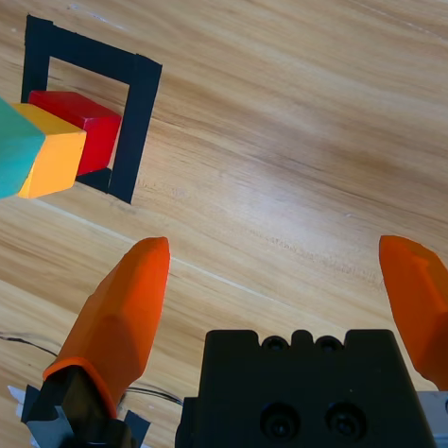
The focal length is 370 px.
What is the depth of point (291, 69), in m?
0.227
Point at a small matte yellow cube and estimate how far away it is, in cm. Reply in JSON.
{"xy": [53, 173], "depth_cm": 21.1}
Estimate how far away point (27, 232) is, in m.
0.309
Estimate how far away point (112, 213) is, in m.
0.286
